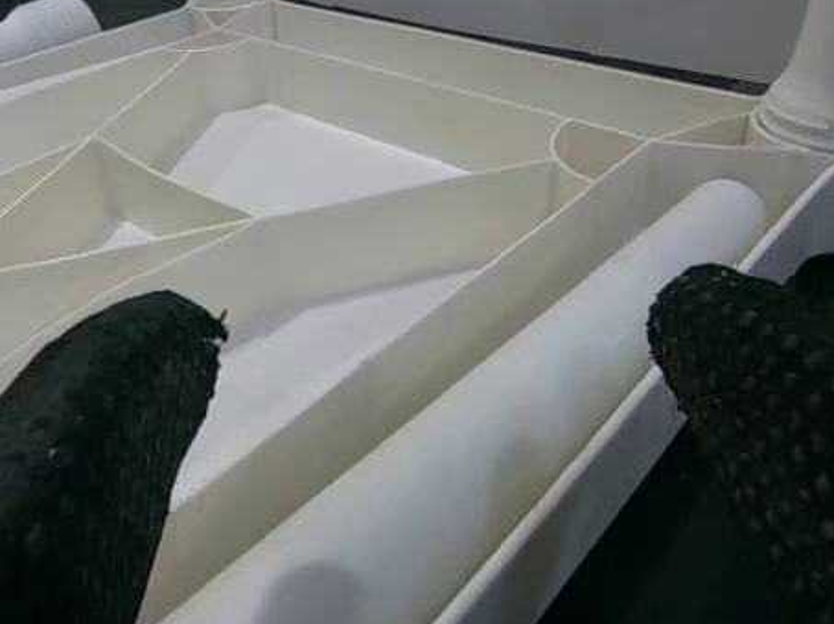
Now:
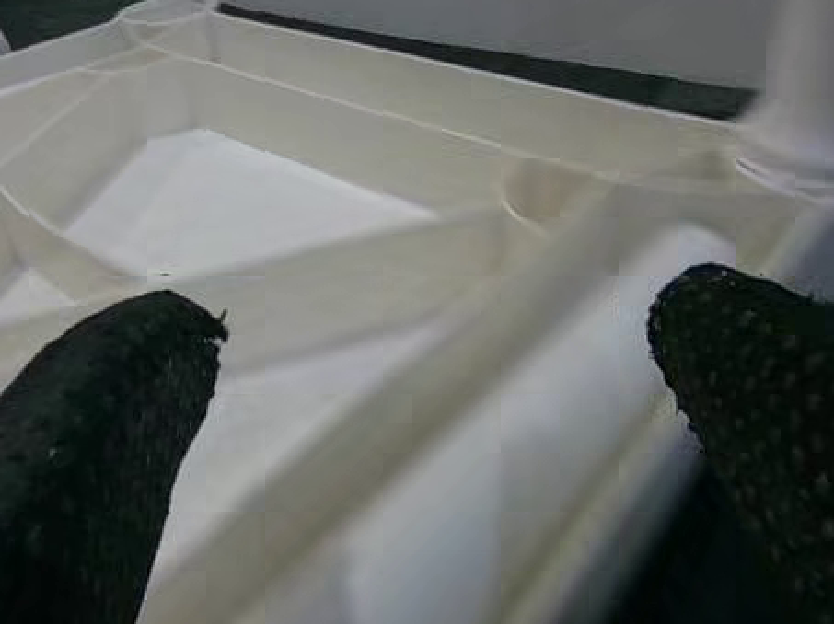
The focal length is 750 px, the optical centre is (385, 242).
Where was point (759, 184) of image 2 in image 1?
[783, 146]
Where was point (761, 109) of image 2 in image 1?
[787, 80]
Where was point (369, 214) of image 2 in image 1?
[424, 176]
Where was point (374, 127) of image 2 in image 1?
[431, 99]
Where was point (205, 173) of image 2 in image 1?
[276, 140]
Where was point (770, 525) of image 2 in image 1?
on the gripper
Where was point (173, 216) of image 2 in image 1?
[248, 175]
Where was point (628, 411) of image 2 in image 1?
hidden
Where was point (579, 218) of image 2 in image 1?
[614, 172]
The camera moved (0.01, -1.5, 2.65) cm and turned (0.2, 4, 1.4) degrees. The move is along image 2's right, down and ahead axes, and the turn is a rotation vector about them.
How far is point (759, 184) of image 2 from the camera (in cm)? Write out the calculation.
In image 1: (783, 146)
Lens distortion: small
Corrected for the turn = (783, 146) rotated by (-0.2, -4, -1.4) degrees = (716, 143)
Parallax in x = 716 - 759 = -43 px
Pixels from centre = 716 - 385 = 331 px
Depth = (focal length * move right - pixels from centre * move ahead) / parallax = (750 * 0.01 - 331 * 2.65) / (-43) = (7.5 - 877.15) / (-43) = -869.65 / (-43) = 20.2 cm
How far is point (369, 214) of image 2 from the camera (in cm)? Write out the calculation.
In image 1: (424, 176)
Lens distortion: small
Corrected for the turn = (424, 176) rotated by (-0.2, -4, -1.4) degrees = (370, 178)
Parallax in y = 178 - 214 = -36 px
Pixels from centre = 178 - 242 = -64 px
Depth = (focal length * move down - pixels from centre * move ahead) / parallax = (750 * (-1.5) - (-64) * 2.65) / (-36) = (-1125 - (-169.6)) / (-36) = -955.4 / (-36) = 26.5 cm
